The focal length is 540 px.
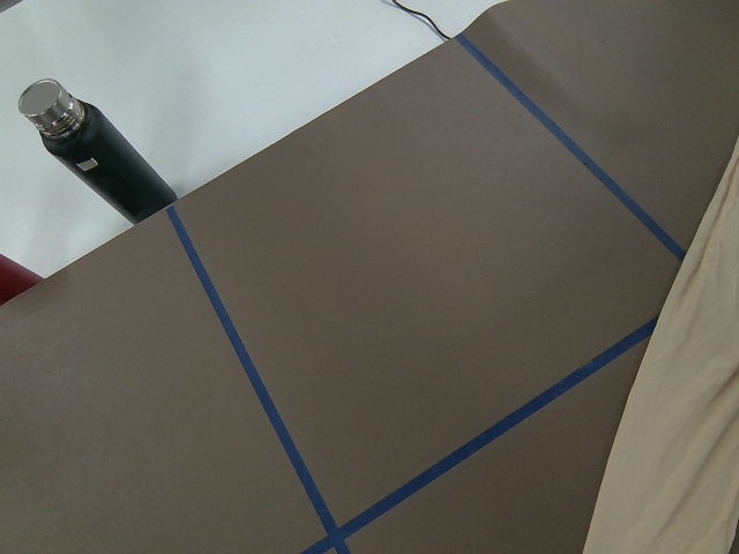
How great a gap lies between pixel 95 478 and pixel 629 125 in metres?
0.641

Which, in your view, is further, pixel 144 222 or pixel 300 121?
pixel 300 121

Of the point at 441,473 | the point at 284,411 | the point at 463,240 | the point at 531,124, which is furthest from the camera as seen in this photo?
the point at 531,124

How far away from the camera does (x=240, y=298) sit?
559mm

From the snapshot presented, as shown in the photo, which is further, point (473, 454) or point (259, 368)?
point (259, 368)

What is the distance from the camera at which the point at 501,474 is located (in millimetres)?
452

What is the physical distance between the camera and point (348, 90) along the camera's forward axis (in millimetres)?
781

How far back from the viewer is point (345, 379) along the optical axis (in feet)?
1.664

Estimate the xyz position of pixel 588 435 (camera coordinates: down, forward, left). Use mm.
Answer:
(132, 454, -184)

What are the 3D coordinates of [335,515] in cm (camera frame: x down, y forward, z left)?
(20.2, 46.1, 3.0)

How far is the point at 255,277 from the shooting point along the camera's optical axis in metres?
0.565

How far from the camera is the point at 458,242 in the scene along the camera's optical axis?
0.544 metres

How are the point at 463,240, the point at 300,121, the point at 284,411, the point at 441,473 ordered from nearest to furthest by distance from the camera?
1. the point at 441,473
2. the point at 284,411
3. the point at 463,240
4. the point at 300,121

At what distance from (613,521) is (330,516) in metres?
0.230

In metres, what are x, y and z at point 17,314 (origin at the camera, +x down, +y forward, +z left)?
(0.038, 0.594, 0.391)

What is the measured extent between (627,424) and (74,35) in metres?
1.032

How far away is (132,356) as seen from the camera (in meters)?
0.552

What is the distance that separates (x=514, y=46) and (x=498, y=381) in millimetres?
398

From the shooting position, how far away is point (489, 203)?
555mm

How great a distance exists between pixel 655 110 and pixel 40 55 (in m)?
0.963

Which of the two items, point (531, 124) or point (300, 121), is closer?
point (531, 124)

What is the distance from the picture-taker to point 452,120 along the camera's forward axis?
0.604 metres

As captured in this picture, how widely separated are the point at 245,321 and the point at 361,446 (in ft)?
0.570
